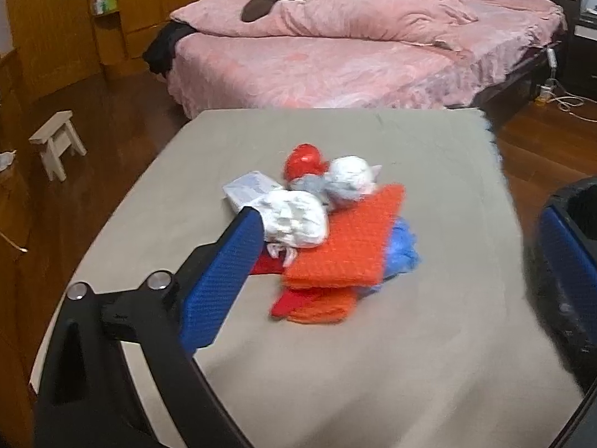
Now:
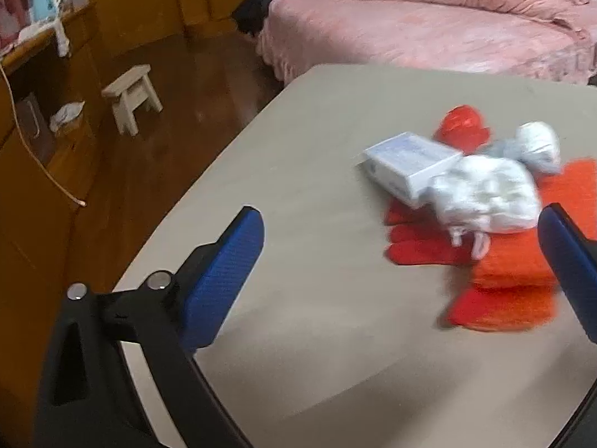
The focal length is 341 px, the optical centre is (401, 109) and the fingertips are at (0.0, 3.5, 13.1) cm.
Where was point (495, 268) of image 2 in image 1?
[293, 273]
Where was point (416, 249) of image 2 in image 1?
[257, 262]
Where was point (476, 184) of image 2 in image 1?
[277, 211]
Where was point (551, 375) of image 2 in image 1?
[358, 359]
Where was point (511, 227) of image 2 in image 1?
[305, 243]
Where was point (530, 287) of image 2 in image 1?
[326, 288]
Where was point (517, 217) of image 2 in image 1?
[306, 236]
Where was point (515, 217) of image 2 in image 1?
[305, 235]
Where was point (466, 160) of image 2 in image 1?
[269, 194]
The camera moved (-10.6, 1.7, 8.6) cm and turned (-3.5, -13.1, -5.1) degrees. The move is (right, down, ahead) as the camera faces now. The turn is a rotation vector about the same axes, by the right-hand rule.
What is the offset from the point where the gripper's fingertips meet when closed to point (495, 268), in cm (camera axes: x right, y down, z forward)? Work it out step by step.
Match in image 1: (293, 273)
Lens distortion: too large to triangulate
Depth by eye ≈ 20.5 cm
Right of the camera ≈ 6.3 cm
Down from the camera ≈ 10.6 cm
Offset = (right, down, depth) - fingertips = (6.3, 10.6, 20.5) - (0.0, 3.5, 13.1) = (6.3, 7.1, 7.4) cm
Between the fingers? no
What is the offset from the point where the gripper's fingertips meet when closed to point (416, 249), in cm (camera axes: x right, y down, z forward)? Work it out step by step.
Match in image 1: (257, 262)
Lens distortion: too large to triangulate
Depth by eye ≈ 26.8 cm
Right of the camera ≈ 1.3 cm
Down from the camera ≈ 11.7 cm
Offset = (right, down, depth) - fingertips = (1.3, 11.7, 26.8) - (0.0, 3.5, 13.1) = (1.3, 8.2, 13.7) cm
Between the fingers? no
